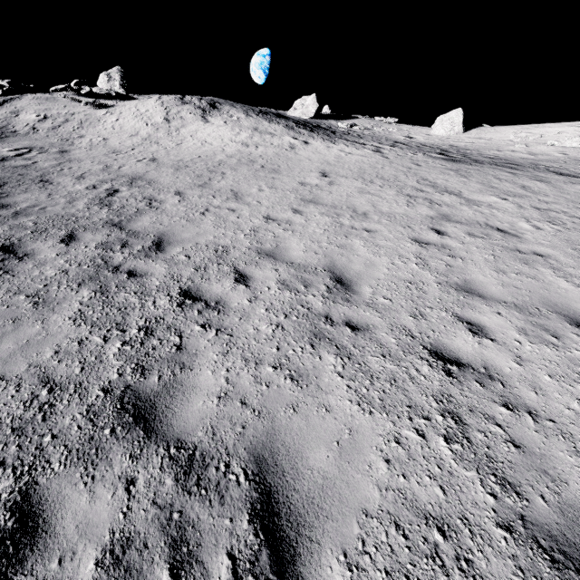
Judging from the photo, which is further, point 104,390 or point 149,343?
point 149,343

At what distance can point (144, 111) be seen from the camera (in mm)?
21188

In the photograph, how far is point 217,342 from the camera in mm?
4105

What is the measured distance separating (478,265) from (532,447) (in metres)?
4.40

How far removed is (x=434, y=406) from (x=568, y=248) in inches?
281

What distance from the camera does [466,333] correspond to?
15.2 ft

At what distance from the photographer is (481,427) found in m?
3.29

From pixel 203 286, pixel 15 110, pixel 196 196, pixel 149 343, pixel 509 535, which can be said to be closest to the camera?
pixel 509 535

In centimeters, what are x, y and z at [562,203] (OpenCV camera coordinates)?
(976, -310, 1040)

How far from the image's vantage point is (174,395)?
3.34 meters

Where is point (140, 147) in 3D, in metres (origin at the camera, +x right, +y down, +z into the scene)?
(-8.23, -7.83, 15.91)

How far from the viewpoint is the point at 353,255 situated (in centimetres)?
671

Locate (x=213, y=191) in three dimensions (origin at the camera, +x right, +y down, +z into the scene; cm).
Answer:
(-269, -345, 1019)

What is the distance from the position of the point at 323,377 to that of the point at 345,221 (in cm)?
578

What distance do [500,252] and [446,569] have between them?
703 centimetres

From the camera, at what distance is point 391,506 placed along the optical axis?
8.43 feet

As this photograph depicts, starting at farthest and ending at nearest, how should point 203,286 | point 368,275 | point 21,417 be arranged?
point 368,275
point 203,286
point 21,417

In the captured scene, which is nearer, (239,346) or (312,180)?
(239,346)

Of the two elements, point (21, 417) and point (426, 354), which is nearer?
point (21, 417)

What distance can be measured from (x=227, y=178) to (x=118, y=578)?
1168 centimetres

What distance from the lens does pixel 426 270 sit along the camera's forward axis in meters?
6.27

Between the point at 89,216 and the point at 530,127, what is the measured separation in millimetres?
35694

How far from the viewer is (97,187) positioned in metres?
9.87
